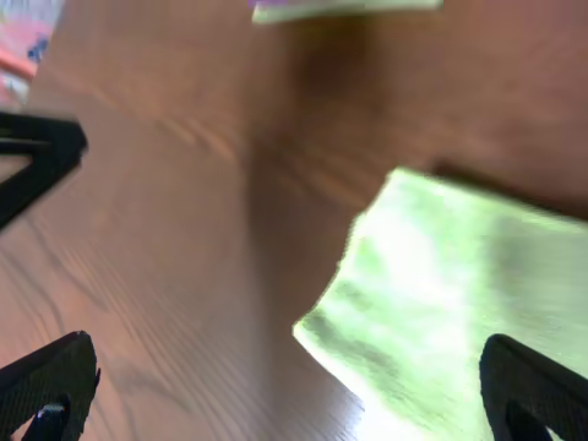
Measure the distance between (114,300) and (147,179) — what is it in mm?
121

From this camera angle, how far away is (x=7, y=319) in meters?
0.495

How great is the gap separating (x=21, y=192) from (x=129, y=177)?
0.250 m

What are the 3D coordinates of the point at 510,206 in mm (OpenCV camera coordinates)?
(106, -7, 197)

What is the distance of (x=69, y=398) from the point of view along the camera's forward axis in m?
0.084

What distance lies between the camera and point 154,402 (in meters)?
0.317

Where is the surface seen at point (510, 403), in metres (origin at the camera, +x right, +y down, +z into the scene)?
(0.045, 0.038, 0.084)

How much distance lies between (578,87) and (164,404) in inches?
13.44

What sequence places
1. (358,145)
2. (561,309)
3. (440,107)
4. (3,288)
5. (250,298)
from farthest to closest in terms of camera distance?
(3,288) → (250,298) → (358,145) → (440,107) → (561,309)

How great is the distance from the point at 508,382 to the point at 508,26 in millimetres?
213

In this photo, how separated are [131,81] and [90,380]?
419mm

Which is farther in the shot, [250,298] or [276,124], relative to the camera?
[276,124]

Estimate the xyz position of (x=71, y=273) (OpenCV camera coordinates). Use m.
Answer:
(-0.245, 0.059, 0.429)

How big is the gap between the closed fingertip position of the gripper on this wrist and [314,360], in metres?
0.162

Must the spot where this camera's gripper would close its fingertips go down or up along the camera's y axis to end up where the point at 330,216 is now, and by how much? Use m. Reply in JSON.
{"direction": "up", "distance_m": 0.037}

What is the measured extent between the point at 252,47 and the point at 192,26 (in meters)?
0.099

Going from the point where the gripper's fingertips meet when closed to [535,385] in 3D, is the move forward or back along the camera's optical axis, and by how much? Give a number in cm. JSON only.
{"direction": "back", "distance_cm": 1.9}

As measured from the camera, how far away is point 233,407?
0.899 ft

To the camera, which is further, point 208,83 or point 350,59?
point 208,83

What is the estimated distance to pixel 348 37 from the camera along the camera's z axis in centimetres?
28.4

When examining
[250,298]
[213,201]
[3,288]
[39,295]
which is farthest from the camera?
[3,288]

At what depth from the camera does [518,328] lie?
19.0cm

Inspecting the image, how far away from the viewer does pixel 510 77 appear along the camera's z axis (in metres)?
0.217

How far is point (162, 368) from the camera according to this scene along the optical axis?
321 mm

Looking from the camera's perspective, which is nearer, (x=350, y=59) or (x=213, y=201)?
(x=350, y=59)

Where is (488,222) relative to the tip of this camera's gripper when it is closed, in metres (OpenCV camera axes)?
(0.100, -0.034, 0.106)

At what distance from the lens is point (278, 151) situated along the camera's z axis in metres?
0.298
